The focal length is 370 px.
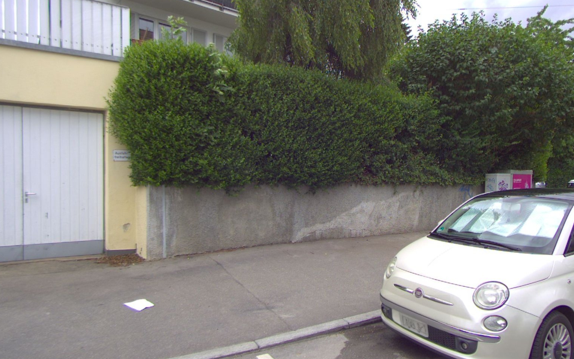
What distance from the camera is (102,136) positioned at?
261 inches

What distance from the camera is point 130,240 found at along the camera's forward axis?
6855mm

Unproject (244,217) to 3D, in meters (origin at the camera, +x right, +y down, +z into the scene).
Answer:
(-0.79, 0.69, 6.96)

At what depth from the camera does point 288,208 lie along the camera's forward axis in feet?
24.1

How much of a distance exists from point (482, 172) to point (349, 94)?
4831 millimetres

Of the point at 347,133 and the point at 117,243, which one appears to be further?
the point at 347,133

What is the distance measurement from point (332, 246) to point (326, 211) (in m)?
0.87

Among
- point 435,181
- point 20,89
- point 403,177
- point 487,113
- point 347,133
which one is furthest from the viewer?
point 487,113

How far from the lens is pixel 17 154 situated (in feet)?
20.5

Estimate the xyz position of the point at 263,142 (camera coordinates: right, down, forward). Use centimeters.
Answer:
(-44, -67, 702)

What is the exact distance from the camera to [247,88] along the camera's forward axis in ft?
22.5

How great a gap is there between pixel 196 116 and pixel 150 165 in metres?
1.07

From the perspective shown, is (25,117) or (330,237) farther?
(330,237)

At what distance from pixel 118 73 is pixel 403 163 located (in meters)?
6.10

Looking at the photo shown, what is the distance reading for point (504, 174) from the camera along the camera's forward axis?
32.3ft

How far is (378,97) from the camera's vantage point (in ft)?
26.1

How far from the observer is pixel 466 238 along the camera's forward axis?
3452 millimetres

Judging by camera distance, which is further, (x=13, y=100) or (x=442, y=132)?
(x=442, y=132)

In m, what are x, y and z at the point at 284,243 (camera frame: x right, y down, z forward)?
(-0.04, 1.20, 7.23)

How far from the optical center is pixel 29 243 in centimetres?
632

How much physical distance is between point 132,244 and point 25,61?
328cm

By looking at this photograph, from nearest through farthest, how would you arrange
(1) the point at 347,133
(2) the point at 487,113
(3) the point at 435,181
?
(1) the point at 347,133 < (3) the point at 435,181 < (2) the point at 487,113

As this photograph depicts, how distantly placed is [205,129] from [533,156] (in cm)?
940
